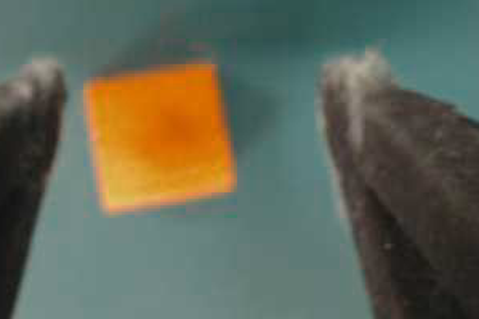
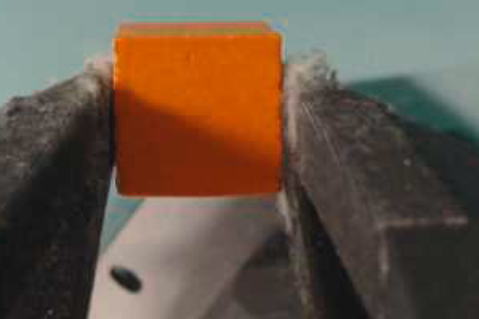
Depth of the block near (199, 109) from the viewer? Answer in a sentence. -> The camera sees the block near (199, 109) at a depth of 14.2 centimetres.
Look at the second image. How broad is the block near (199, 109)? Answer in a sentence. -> To fit around the block near (199, 109), the fingers should spread 2.3 centimetres.
